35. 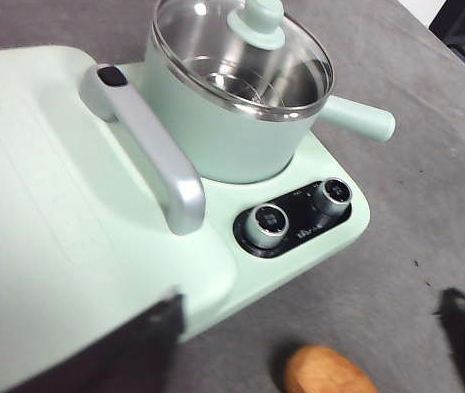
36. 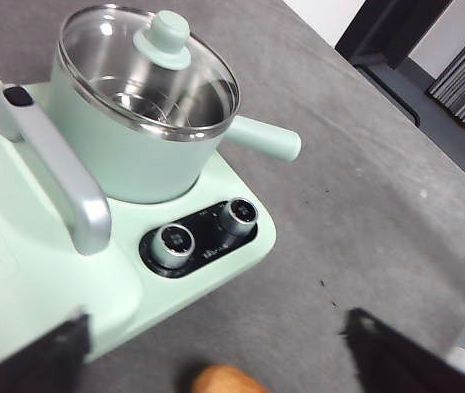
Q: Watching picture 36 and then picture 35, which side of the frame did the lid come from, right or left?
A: Left
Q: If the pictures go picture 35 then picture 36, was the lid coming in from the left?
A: No
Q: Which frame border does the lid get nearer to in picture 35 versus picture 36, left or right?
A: Right
